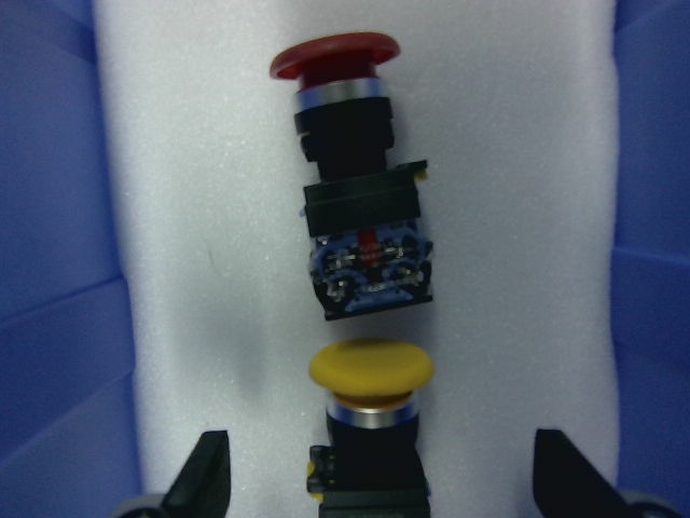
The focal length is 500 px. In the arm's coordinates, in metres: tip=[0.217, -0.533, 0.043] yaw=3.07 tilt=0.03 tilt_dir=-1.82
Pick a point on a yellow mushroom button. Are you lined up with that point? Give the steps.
Yellow mushroom button: pixel (372, 372)
Spot straight below the gripper: (386, 440)
Error right in the image ≈ -0.004 m
Error up in the image ≈ 0.024 m
Image right, in the arm's axes = (cos(yaw), sin(yaw)) = (cos(3.07), sin(3.07)) = (-0.997, 0.072)
Image up, in the arm's axes = (-sin(yaw), cos(yaw)) = (-0.072, -0.997)
Move = error right × image right + error up × image up = -0.004 × (-0.997, 0.072) + 0.024 × (-0.072, -0.997) = (0.002, -0.024) m
Goal = tip + move = (0.217, -0.533) + (0.002, -0.024) = (0.219, -0.557) m
Length of the move = √(0.002² + (-0.024)²) = 0.024 m
Lined up (within 0.02 m)? 0.024 ≥ 0.02, so no
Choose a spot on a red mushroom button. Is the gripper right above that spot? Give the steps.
Red mushroom button: pixel (334, 59)
Spot straight below the gripper: (386, 440)
Error right in the image ≈ -0.013 m
Error up in the image ≈ 0.113 m
Image right, in the arm's axes = (cos(yaw), sin(yaw)) = (cos(3.07), sin(3.07)) = (-0.997, 0.072)
Image up, in the arm's axes = (-sin(yaw), cos(yaw)) = (-0.072, -0.997)
Move = error right × image right + error up × image up = -0.013 × (-0.997, 0.072) + 0.113 × (-0.072, -0.997) = (0.005, -0.114) m
Goal = tip + move = (0.217, -0.533) + (0.005, -0.114) = (0.222, -0.647) m
Length of the move = √(0.005² + (-0.114)²) = 0.114 m
Lined up (within 0.02 m)? 0.114 ≥ 0.02, so no
